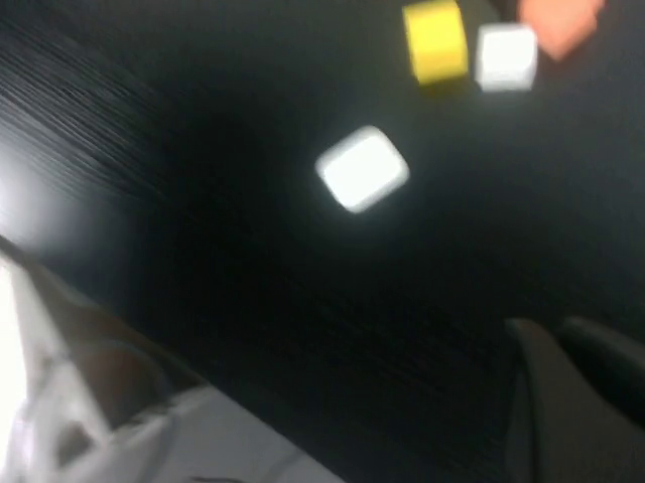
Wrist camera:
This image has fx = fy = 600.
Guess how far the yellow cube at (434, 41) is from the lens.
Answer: 40.4 centimetres
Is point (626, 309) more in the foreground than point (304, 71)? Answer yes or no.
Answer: Yes
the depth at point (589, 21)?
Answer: 41.0 centimetres
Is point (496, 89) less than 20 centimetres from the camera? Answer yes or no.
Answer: No
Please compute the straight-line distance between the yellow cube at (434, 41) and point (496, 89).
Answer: 5.5 centimetres
